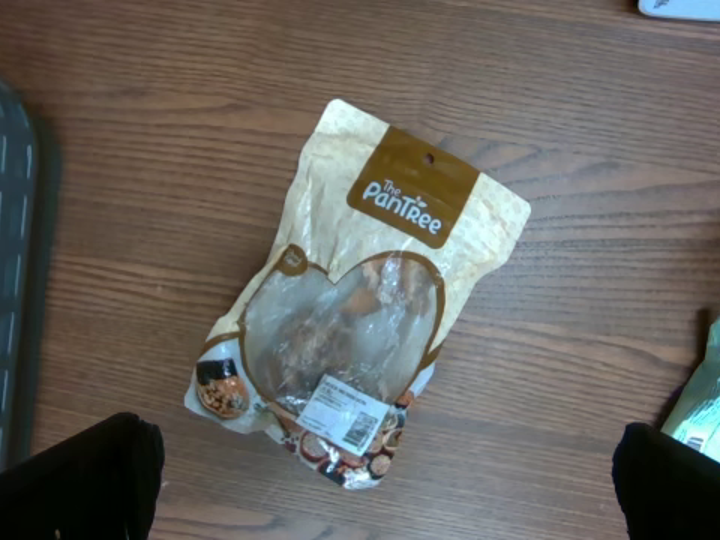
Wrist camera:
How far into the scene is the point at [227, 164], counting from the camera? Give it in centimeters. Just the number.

34.6

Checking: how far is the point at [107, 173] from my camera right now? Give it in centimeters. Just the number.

35.4

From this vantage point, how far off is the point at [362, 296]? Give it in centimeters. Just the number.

31.3

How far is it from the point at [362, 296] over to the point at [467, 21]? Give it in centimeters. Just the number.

20.2

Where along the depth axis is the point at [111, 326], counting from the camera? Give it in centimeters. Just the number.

35.5

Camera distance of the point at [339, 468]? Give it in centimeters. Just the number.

32.0

